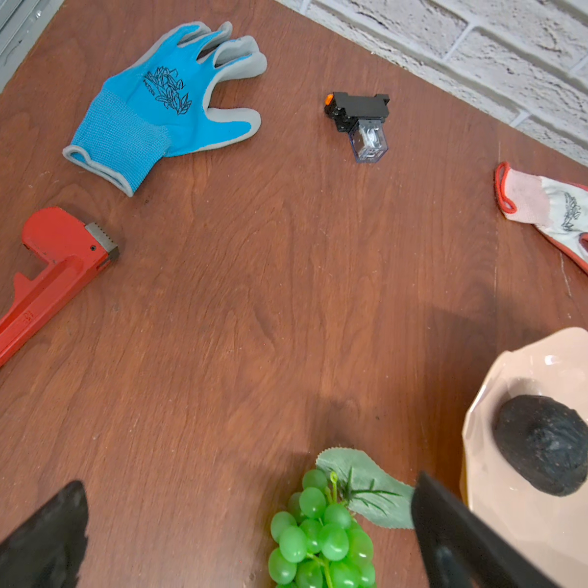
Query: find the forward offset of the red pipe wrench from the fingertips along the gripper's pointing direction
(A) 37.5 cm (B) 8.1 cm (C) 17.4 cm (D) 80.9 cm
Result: (C) 17.4 cm
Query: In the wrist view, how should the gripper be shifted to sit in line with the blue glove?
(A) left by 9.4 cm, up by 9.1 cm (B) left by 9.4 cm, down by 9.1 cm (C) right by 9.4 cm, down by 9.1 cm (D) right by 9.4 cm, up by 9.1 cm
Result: (A) left by 9.4 cm, up by 9.1 cm
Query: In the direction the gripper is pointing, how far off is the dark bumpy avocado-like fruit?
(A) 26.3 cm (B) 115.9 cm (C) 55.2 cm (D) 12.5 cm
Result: (D) 12.5 cm
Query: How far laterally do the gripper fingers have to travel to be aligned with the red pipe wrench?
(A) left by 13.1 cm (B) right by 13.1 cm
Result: (A) left by 13.1 cm
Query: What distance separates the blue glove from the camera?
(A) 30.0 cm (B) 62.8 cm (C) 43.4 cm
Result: (A) 30.0 cm
